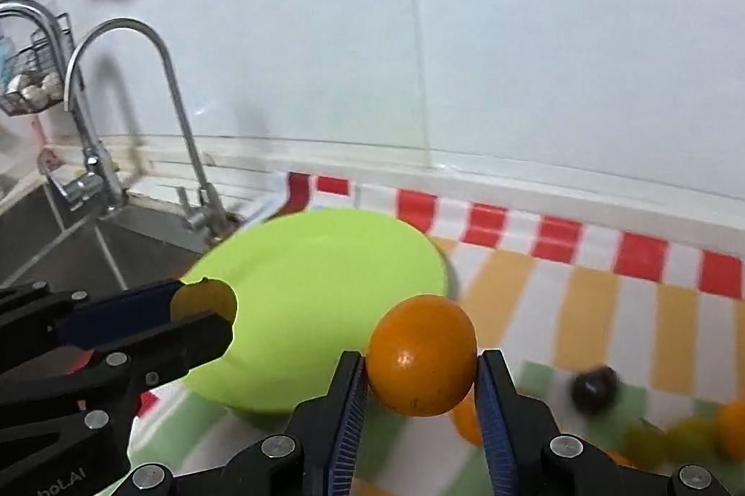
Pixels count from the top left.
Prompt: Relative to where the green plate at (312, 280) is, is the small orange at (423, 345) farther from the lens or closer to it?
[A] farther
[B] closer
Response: [B]

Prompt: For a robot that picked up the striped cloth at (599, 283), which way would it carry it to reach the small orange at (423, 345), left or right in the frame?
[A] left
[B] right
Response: [A]

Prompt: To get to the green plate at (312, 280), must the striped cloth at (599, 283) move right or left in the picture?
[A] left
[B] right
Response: [A]

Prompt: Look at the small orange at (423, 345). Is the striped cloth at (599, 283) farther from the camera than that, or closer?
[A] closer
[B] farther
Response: [B]

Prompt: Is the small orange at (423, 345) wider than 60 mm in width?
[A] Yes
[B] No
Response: [B]

